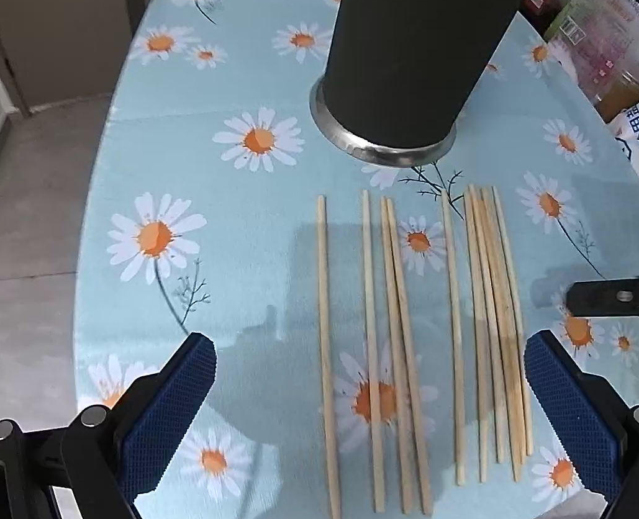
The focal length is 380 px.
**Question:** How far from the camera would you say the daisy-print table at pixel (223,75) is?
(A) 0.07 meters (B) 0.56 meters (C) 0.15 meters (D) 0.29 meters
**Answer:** (D)

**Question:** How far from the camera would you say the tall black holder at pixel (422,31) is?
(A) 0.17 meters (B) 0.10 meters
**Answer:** (A)

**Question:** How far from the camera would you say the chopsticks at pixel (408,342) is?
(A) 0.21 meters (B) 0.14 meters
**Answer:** (A)

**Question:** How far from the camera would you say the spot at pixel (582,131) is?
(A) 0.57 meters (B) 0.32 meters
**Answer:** (B)

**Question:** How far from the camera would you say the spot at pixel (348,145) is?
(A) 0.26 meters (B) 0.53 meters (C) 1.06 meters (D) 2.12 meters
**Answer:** (A)

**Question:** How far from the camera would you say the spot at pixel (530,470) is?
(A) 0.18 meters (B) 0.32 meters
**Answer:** (A)

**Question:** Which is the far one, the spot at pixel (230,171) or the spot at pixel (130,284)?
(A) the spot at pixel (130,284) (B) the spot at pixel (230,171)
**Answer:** (B)

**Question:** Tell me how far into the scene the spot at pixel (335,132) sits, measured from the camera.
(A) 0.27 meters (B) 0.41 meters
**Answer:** (A)

